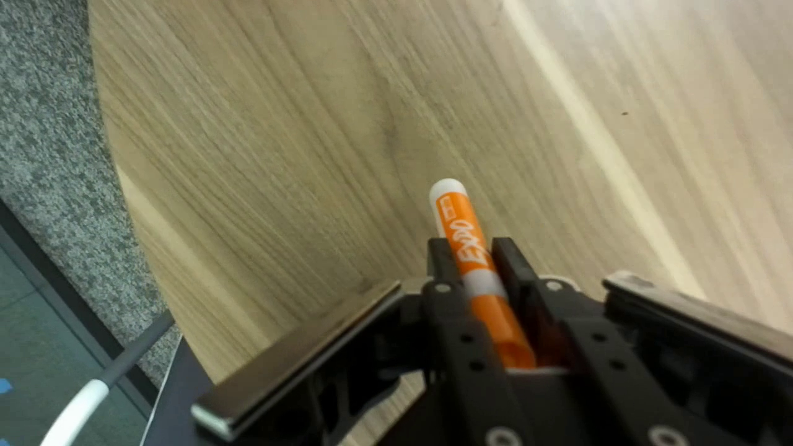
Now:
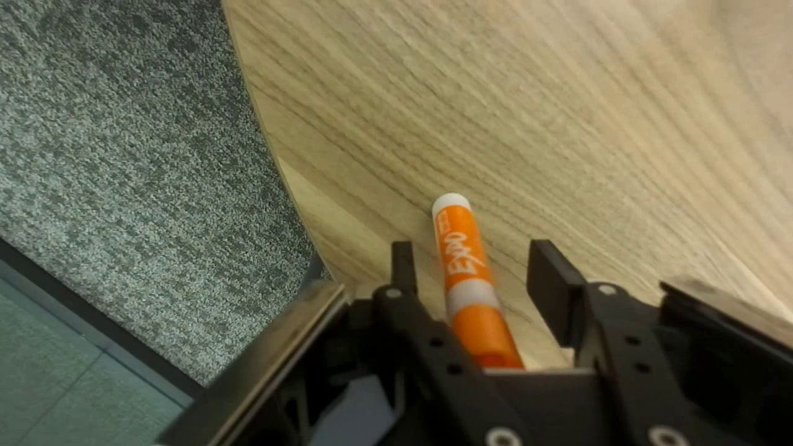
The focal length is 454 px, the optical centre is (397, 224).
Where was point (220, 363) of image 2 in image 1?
[142, 326]
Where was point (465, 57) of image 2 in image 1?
[242, 129]
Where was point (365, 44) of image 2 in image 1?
[180, 106]
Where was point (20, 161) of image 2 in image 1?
[5, 101]
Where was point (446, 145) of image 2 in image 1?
[225, 182]
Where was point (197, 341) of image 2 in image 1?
[127, 302]
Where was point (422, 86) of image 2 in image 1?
[213, 141]
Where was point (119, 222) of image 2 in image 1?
[81, 176]
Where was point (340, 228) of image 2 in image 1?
[151, 221]
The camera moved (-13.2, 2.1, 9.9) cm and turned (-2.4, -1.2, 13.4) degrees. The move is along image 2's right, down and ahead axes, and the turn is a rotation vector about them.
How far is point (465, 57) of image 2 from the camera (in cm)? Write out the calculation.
In image 1: (242, 129)
Lens distortion: small
Corrected for the turn = (242, 129) rotated by (2.4, 1.2, -13.4) degrees = (231, 148)
Disparity in x = 231 − 465 = -234 px
Pixels from centre = 231 − 397 = -166 px
Depth = (focal length × move right − pixels from centre × move ahead) ÷ disparity = (454 × (-13.2) − (-166) × 9.9) ÷ (-234) = (-5992.8 − (-1643.4)) ÷ (-234) = -4349.4 ÷ (-234) = 18.6 cm
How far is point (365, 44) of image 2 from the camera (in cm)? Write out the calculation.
In image 1: (180, 106)
Lens distortion: small
Corrected for the turn = (180, 106) rotated by (2.4, 1.2, -13.4) degrees = (166, 140)
Disparity in x = 166 − 365 = -199 px
Pixels from centre = 166 − 397 = -231 px
Depth = (focal length × move right − pixels from centre × move ahead) ÷ disparity = (454 × (-13.2) − (-231) × 9.9) ÷ (-199) = (-5992.8 − (-2286.9)) ÷ (-199) = -3705.9 ÷ (-199) = 18.6 cm
